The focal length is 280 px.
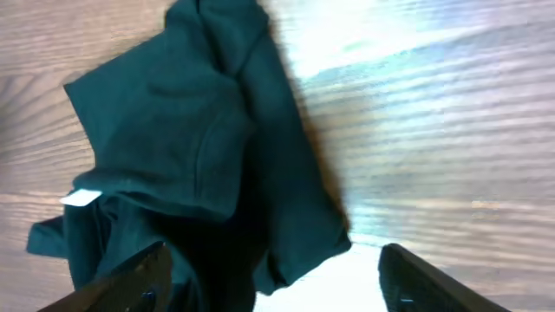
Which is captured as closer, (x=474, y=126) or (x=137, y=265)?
(x=137, y=265)

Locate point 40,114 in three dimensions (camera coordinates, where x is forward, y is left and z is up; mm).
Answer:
(278, 234, 40)

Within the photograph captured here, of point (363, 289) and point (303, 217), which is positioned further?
point (363, 289)

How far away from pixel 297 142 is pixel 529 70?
157 mm

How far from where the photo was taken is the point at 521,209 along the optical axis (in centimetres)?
19.7

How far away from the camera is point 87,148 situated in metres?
0.274

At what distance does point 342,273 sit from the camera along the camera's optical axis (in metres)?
0.239

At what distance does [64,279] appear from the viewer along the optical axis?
1.056 ft

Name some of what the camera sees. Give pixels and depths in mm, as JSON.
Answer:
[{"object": "black garment", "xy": [174, 130], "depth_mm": 185}]

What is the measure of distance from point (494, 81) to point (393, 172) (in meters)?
0.088

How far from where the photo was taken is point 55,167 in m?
0.288

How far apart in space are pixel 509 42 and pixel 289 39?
0.143 meters

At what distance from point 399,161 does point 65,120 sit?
307 millimetres

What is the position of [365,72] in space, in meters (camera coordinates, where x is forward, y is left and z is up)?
(0.201, -0.065, 0.059)

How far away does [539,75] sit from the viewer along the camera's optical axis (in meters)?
0.178

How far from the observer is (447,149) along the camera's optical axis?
7.87 inches

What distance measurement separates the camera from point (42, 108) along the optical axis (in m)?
0.276

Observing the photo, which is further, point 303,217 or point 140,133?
point 303,217
